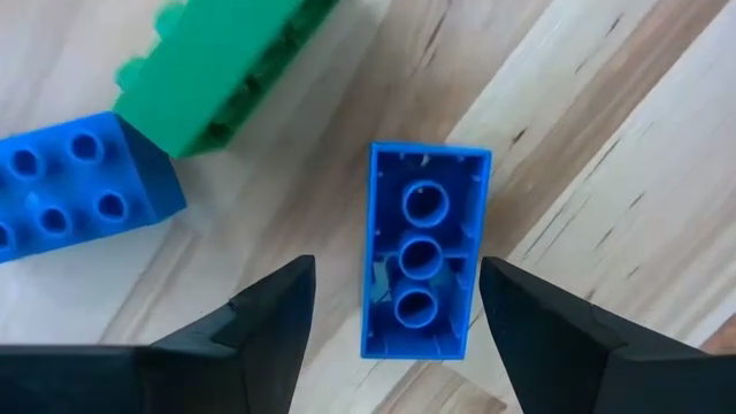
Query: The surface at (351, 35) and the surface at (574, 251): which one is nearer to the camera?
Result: The surface at (351, 35)
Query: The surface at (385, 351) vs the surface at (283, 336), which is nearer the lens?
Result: The surface at (283, 336)
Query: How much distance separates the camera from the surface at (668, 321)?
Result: About 14.9 cm
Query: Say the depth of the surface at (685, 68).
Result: About 12.2 cm
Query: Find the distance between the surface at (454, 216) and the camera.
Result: About 11.2 cm
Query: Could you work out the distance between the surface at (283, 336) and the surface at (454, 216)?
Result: About 6.1 cm
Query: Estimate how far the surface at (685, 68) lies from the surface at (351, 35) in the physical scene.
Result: About 11.1 cm
